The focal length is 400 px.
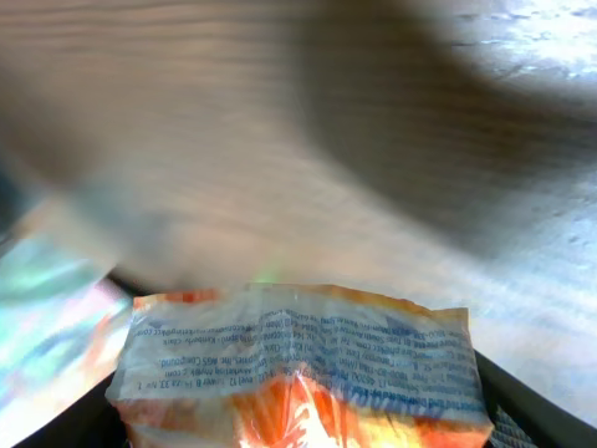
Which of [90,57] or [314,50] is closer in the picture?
[314,50]

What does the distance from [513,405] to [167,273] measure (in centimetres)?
31.7

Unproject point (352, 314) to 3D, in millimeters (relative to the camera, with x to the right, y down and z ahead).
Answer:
(11, 18, 79)

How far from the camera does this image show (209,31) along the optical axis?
3.87 inches

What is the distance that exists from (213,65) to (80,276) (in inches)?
34.63

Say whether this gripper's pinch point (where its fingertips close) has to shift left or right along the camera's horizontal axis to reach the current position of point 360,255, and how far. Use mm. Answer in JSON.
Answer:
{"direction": "right", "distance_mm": 24}

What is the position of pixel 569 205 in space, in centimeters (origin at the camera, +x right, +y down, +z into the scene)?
(5.5, -0.4, 8.3)

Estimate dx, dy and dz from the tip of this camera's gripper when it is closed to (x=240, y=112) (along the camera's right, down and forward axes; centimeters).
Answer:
(-1.4, -6.7, 2.2)

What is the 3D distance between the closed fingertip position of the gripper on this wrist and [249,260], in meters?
0.117

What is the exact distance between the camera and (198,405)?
6.4 cm

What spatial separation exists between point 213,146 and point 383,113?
69 millimetres

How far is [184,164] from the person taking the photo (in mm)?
162

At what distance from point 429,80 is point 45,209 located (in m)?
0.467

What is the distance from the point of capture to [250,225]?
174 mm

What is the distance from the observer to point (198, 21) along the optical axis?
0.098m

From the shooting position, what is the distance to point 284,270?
0.194 meters

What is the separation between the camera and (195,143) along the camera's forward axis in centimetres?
14.4

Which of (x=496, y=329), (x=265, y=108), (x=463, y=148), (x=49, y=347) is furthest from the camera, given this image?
(x=49, y=347)

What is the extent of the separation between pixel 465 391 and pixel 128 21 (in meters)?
0.123

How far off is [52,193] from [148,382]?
340 millimetres

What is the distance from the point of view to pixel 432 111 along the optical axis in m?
0.083

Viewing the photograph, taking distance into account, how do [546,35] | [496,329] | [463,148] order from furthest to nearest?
[496,329]
[463,148]
[546,35]

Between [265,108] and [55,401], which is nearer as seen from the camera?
[265,108]

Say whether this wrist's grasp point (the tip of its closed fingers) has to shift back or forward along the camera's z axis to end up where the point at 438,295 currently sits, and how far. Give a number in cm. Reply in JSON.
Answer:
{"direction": "forward", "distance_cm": 4.2}

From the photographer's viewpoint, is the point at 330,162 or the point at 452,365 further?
the point at 330,162

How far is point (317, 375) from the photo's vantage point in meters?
0.067

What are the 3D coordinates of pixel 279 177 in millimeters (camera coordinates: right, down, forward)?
(-6, -15, 132)
